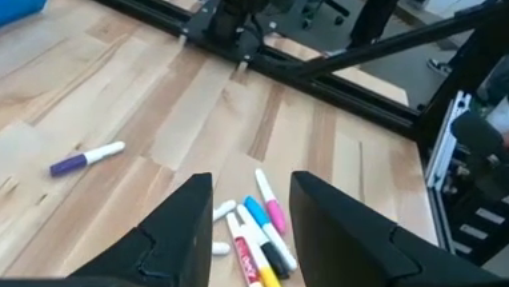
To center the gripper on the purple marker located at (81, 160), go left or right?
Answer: left
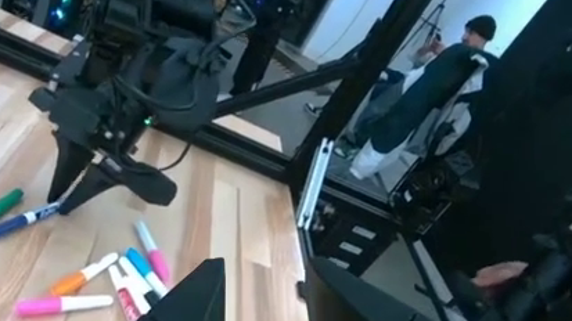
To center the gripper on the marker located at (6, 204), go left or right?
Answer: left
